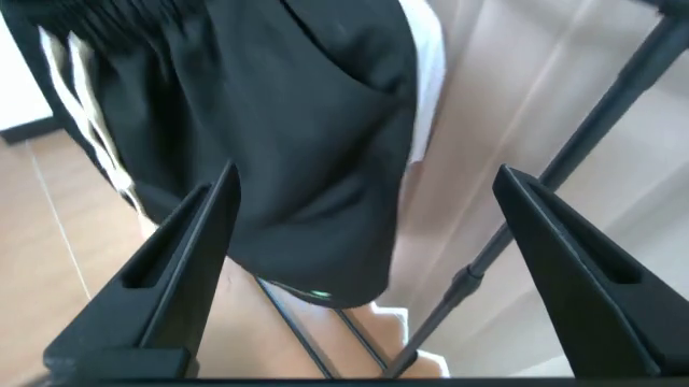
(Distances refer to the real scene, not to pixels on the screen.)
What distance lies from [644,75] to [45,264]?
1.589m

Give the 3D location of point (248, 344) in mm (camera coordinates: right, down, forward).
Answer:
(-315, 514, 1172)

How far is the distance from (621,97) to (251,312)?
1230 millimetres

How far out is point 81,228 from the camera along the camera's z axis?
4.242 ft

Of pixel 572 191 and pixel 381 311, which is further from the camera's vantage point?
pixel 381 311

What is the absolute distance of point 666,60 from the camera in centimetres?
22.3

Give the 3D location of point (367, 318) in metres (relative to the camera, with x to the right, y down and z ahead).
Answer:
(0.100, 0.460, 1.272)

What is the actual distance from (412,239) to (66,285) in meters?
1.159

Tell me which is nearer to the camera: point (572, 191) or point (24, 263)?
point (572, 191)

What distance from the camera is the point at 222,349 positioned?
1.154m

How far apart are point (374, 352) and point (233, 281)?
0.580 metres

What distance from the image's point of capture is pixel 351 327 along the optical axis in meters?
1.239

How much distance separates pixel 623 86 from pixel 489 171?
0.451 m

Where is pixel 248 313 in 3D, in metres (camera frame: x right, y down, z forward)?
(-0.332, 0.430, 1.240)

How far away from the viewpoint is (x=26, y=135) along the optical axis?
60.12 inches

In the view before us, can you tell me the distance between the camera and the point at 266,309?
4.120 feet

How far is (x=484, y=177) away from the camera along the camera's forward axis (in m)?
0.700

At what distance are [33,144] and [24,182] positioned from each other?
0.235 metres

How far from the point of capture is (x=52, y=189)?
1.378m

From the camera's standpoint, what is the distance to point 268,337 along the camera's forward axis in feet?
3.918
